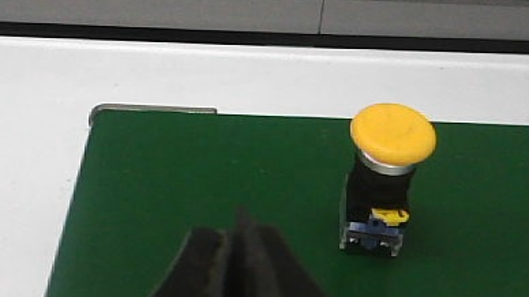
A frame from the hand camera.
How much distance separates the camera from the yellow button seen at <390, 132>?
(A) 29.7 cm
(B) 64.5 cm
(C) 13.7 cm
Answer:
A
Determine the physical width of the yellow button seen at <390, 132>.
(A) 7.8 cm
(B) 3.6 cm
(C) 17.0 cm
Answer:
B
